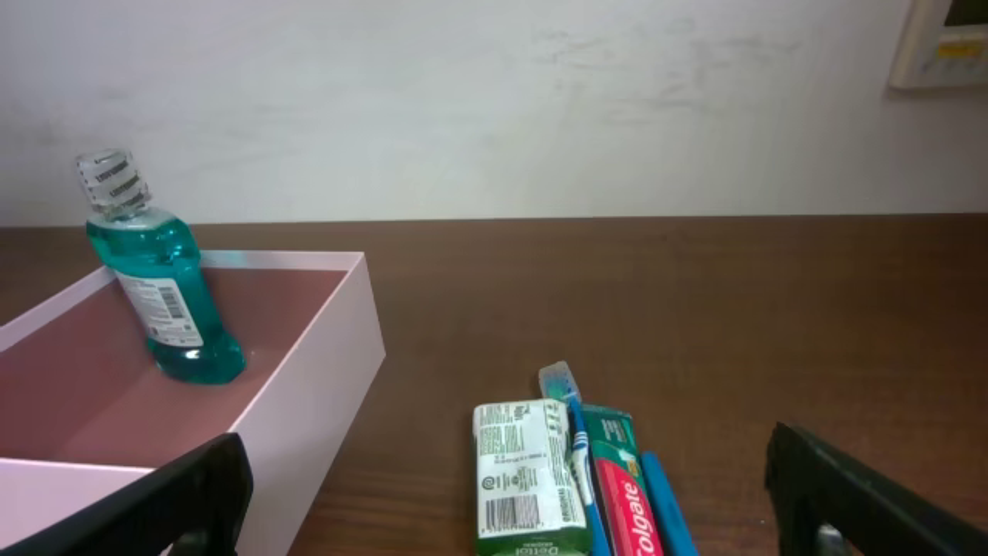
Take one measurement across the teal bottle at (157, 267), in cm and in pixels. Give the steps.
Real size ≈ 17.8 cm
Endpoints: (96, 153), (221, 384)
Size in the image = √((221 - 96)² + (384 - 153)²) = 263 px
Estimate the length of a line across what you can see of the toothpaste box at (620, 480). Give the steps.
Real size ≈ 2.6 cm
Endpoints: (598, 485), (643, 475)
Size in the image = √((643 - 598)² + (485 - 475)²) = 46 px
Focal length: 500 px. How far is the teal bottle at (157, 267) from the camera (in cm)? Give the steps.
Distance from the camera = focal length · real size / size in the image = 500 · 17.8 / 263 = 33.8 cm
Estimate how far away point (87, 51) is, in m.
0.589
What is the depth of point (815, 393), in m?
0.341
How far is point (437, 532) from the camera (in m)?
0.060
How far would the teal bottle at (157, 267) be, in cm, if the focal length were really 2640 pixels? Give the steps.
Distance from the camera = focal length · real size / size in the image = 2640 · 17.8 / 263 = 178.7 cm
